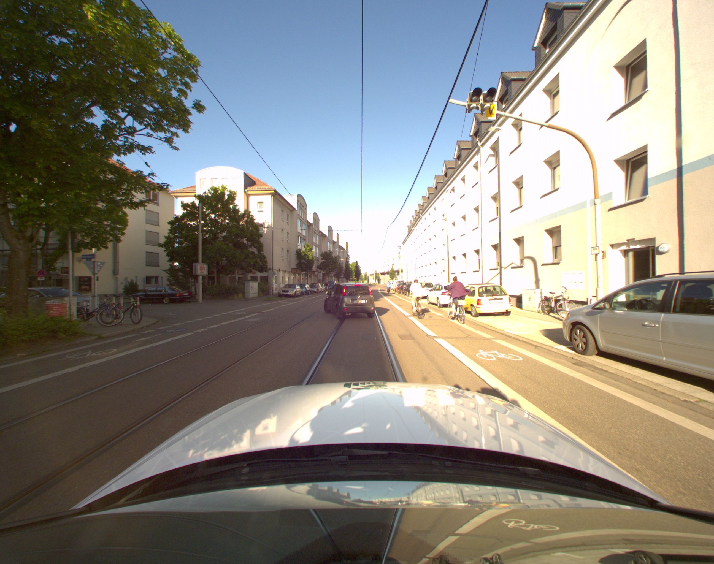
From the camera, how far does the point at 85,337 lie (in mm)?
7679

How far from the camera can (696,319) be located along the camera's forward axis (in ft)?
12.0

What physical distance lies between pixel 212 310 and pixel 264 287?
15.5 m

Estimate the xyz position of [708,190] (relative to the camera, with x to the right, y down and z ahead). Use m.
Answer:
(8.09, -2.07, 6.23)

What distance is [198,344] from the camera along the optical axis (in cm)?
675

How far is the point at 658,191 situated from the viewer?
736 cm

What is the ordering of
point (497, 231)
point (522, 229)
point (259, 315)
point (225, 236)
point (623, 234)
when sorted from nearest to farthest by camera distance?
1. point (623, 234)
2. point (259, 315)
3. point (522, 229)
4. point (497, 231)
5. point (225, 236)

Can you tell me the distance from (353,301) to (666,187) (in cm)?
980

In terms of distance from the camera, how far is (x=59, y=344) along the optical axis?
6899 mm

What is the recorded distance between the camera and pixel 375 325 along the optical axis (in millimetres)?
9477

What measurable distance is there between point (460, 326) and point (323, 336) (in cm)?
498

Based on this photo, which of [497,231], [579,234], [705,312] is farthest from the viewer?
[497,231]

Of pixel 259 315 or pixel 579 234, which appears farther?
pixel 259 315

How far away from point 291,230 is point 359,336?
36734mm

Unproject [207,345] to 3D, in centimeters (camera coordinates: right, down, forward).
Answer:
(-386, 160, 665)

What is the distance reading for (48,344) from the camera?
271 inches

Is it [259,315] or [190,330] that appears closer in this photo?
[190,330]

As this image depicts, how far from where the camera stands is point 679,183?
22.4 feet

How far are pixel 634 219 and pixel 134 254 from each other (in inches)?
1733

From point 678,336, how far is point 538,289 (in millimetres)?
8694

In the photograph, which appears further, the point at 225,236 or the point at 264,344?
the point at 225,236

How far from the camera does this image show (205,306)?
57.4ft

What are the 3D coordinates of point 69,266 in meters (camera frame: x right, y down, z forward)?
(-8.48, -0.41, 7.75)
